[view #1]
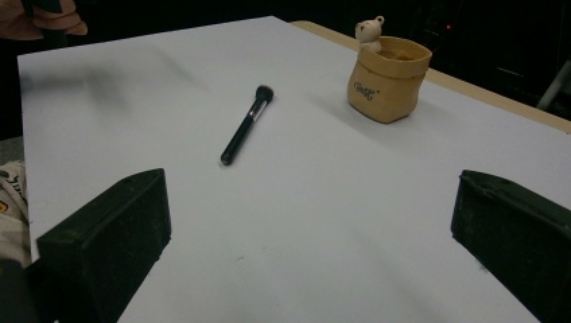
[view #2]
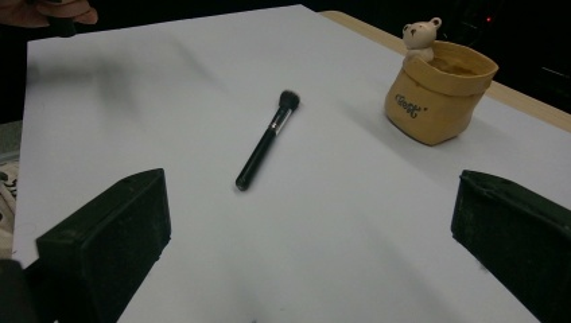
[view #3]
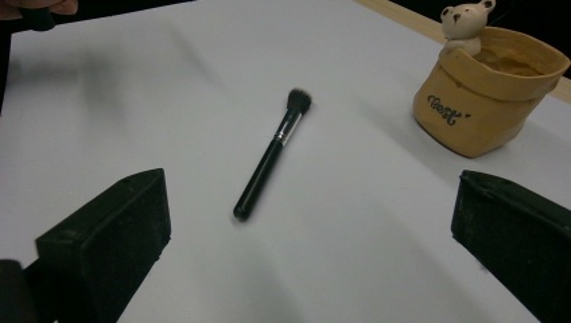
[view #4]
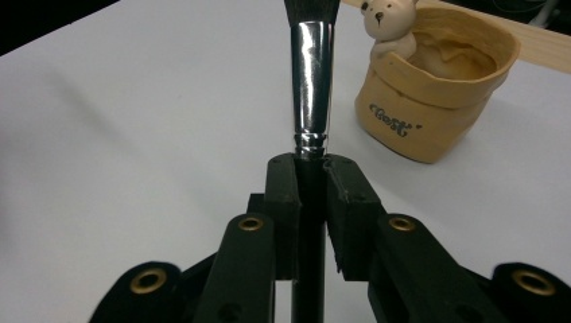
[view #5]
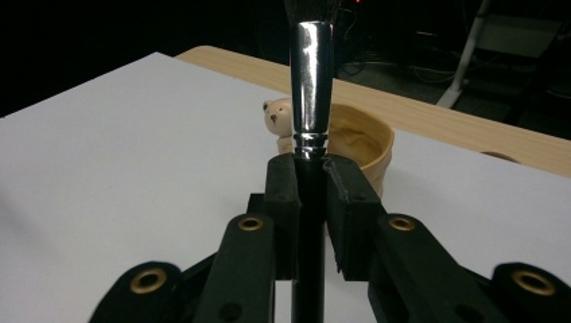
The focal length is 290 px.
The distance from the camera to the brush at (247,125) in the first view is 32 cm.
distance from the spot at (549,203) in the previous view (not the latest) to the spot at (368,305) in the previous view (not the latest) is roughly 13 cm
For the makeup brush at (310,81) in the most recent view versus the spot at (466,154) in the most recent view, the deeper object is the spot at (466,154) in the most recent view.
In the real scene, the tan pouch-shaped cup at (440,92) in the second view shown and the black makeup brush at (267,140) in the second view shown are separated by 16 cm, point to point.
